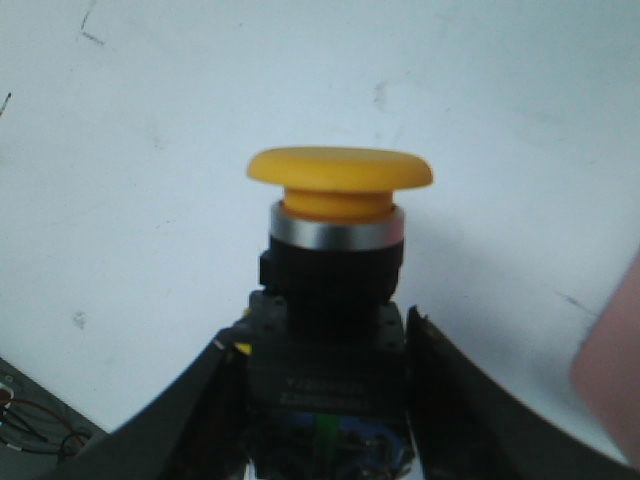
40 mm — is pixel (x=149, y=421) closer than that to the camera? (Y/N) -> N
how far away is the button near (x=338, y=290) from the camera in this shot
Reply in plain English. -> About 92 mm from the camera.
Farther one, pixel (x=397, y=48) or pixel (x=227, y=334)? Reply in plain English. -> Pixel (x=397, y=48), I'd say.
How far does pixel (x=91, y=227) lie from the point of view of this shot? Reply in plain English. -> Its depth is about 300 mm.
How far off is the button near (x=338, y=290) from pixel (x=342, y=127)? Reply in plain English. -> Roughly 198 mm.
